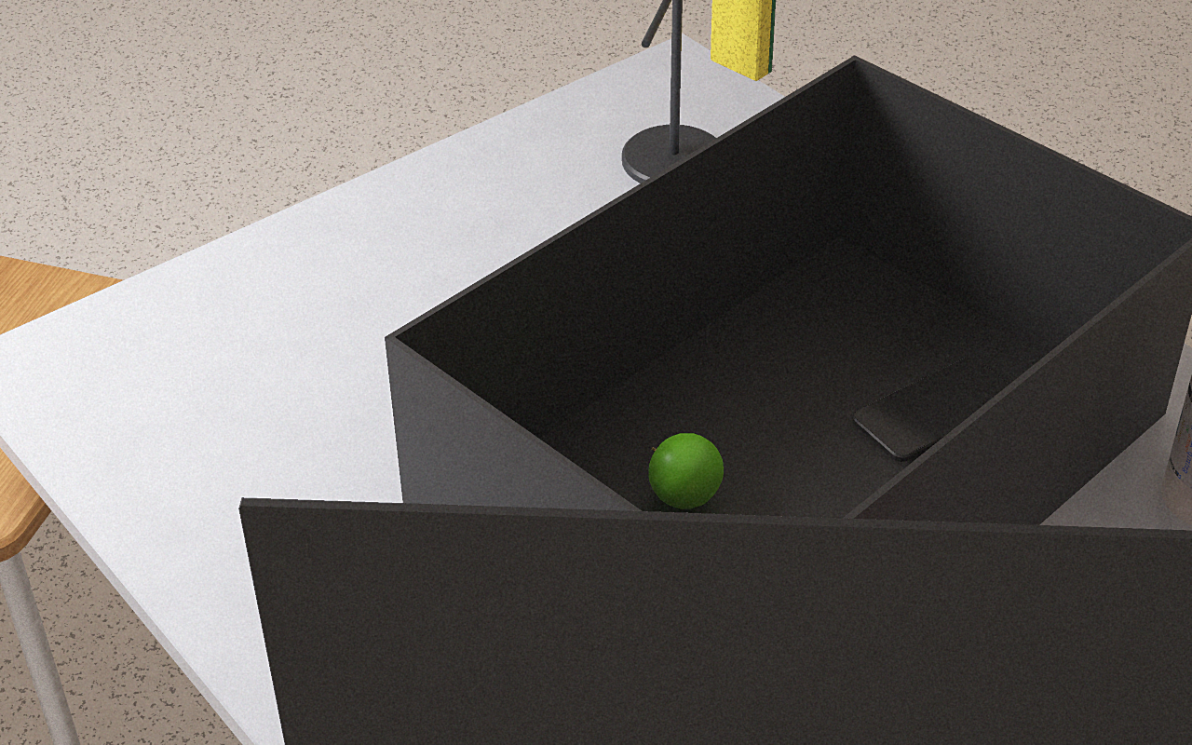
I want to know how far the spot at pixel 798,267 is from the camera. Use meters.
=> Roughly 1.91 m.
As seen in the photo, which lies farther from the camera: the spot at pixel 1165,345 or the spot at pixel 390,227?
=> The spot at pixel 390,227.
The spot at pixel 684,256 is how far from the spot at pixel 390,227, in meters?
=> Roughly 0.38 m.
camera distance: the spot at pixel 352,43 less than the spot at pixel 684,256? Return a boolean.
=> False
Tell me the distance between the camera and the spot at pixel 1055,322. Use meters.
=> Roughly 1.78 m.
Distance of the spot at pixel 21,446 from the lens, in meters?
=> Roughly 1.73 m.
Distance from the spot at pixel 21,446 to the spot at pixel 352,43, in meters?
=> Roughly 1.85 m.
